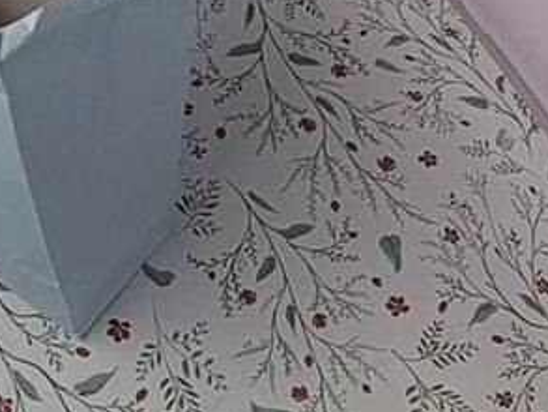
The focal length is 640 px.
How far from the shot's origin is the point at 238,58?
22.17 inches

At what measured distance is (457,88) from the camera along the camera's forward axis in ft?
1.924

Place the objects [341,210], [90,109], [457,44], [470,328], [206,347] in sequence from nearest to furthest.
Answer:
1. [90,109]
2. [206,347]
3. [470,328]
4. [341,210]
5. [457,44]

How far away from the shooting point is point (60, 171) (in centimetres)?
27.0

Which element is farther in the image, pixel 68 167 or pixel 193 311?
pixel 193 311

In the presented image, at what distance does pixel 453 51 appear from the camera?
0.613 m

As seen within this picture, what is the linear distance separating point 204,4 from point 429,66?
22.6 centimetres

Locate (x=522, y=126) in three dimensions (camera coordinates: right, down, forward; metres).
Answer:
(0.238, -0.075, 0.575)

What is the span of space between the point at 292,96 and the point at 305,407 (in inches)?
10.52

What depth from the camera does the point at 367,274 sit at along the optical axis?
0.471m

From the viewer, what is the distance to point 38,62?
0.692ft

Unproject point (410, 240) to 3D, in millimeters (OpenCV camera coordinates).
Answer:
(107, 27, 491)

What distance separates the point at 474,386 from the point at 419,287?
0.086 m

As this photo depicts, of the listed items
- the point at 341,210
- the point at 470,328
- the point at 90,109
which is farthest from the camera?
the point at 341,210

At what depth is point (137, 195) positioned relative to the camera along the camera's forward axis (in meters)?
0.364

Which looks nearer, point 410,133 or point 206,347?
point 206,347

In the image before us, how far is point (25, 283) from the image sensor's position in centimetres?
37.2

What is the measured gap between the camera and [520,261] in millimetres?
497

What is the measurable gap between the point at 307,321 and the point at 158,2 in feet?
0.855

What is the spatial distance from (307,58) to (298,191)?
14.6 cm

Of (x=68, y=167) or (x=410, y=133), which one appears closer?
(x=68, y=167)

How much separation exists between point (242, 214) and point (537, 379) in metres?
0.260

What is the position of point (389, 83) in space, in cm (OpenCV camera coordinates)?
(10.7, -11.3, 57.5)
